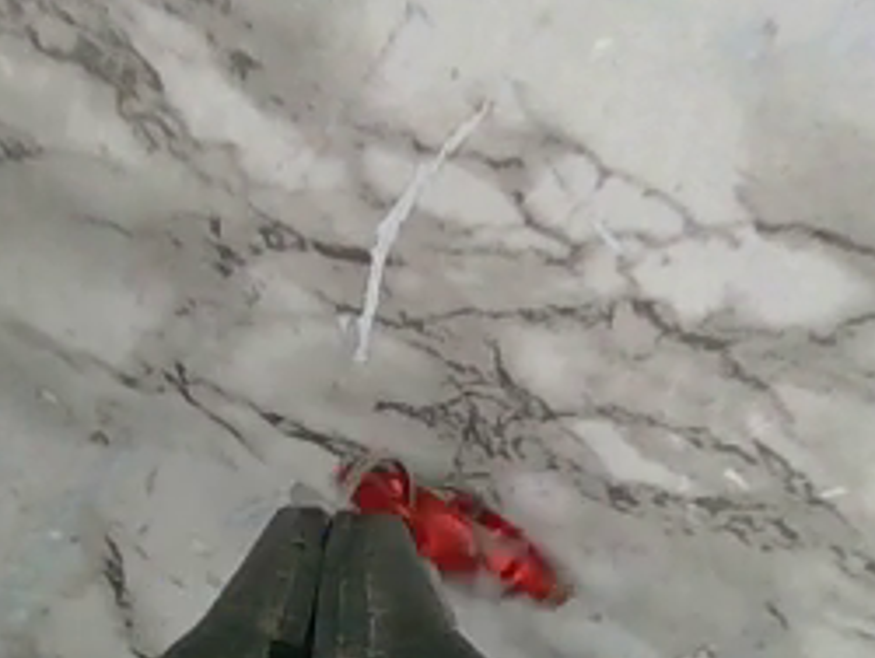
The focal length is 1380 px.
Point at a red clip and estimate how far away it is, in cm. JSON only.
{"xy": [463, 537], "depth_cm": 20.6}
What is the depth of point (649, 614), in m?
0.208
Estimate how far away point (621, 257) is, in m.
0.207
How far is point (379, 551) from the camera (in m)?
0.127
